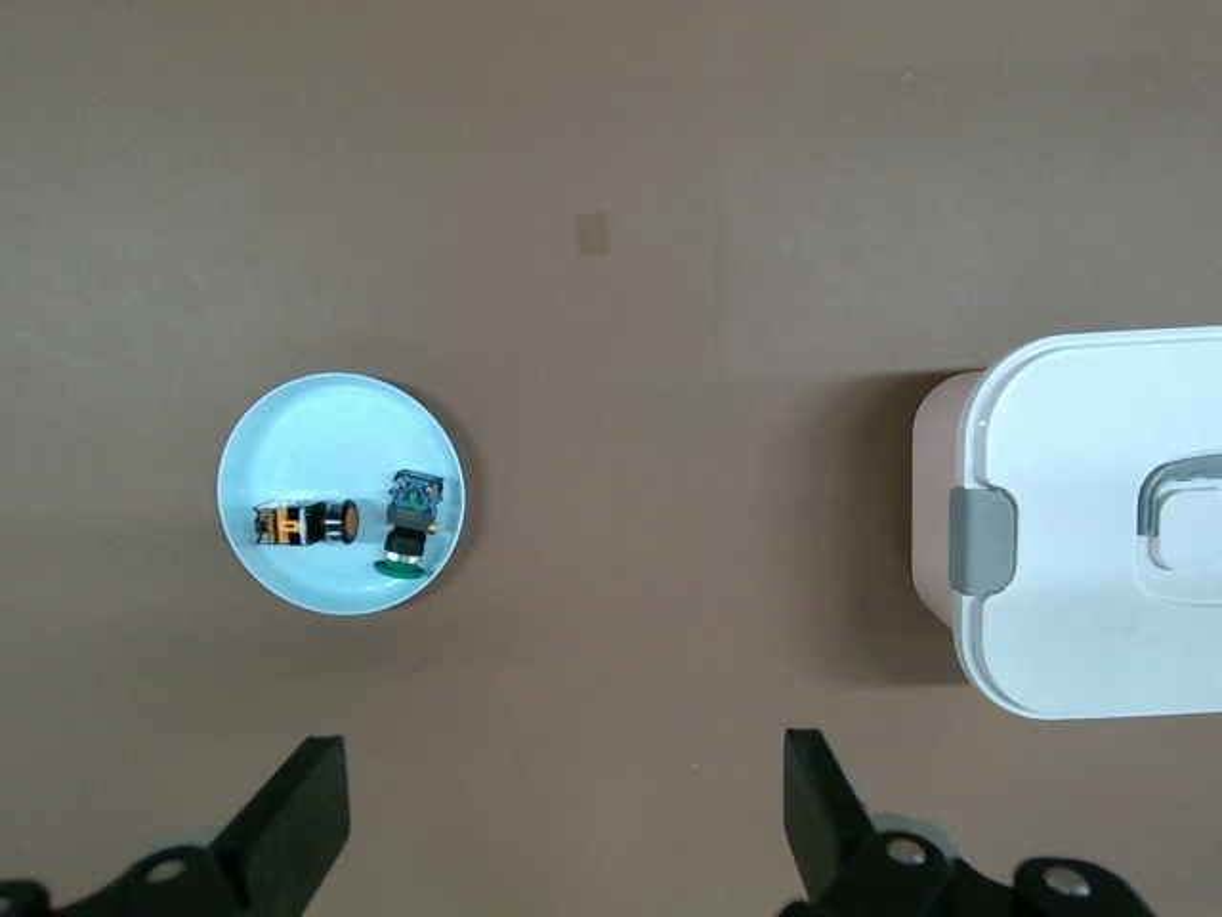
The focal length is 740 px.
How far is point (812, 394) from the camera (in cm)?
57.2
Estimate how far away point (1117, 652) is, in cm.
44.2
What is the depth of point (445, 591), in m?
0.58
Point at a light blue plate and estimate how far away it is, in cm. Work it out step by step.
Location: (333, 434)
Edge pixels: (218, 493), (464, 493)
Size in pixels = 464 - 218 = 246 px
Physical size ≈ 18.3 cm
Distance = focal length × physical size / size in pixels = 740 × 18.3 / 246 = 55.0 cm
